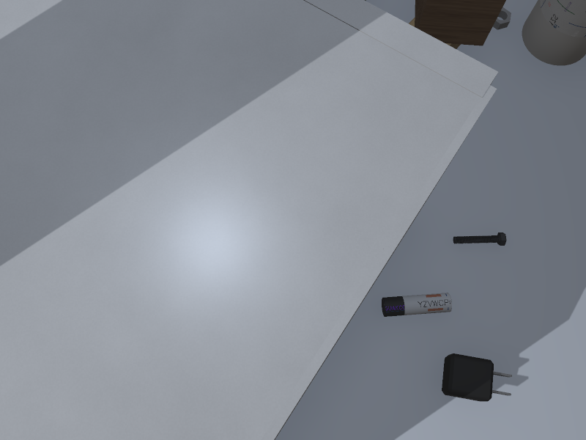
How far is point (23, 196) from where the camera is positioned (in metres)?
0.238

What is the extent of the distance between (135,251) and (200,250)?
0.088 feet

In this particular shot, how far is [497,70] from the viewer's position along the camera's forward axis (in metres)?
0.489

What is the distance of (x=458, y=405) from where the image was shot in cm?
40.2

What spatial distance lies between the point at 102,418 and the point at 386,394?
0.805 feet

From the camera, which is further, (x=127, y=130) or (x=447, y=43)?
(x=447, y=43)

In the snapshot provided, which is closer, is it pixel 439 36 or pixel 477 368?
pixel 477 368

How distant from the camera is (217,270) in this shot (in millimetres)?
227

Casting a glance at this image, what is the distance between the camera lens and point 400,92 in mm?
253

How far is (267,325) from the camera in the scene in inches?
8.67

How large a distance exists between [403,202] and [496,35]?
1.103 ft

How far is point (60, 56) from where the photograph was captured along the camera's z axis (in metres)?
0.260

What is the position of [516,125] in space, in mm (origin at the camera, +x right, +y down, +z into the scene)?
(189, -80, 472)

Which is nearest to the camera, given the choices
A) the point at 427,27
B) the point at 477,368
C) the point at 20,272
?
the point at 20,272

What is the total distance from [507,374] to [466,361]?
0.033 meters

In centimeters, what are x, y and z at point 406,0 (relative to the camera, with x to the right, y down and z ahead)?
(10.4, -20.2, 51.3)

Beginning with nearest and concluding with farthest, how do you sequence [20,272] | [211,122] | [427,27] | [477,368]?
[20,272]
[211,122]
[477,368]
[427,27]

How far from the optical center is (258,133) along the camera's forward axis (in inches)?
9.72

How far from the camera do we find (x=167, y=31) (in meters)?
0.264

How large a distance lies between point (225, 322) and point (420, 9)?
1.093ft

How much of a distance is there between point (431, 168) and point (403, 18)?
31.3 cm

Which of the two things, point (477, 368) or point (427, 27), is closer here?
point (477, 368)

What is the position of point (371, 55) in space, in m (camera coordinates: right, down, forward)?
(0.036, -0.076, 0.259)
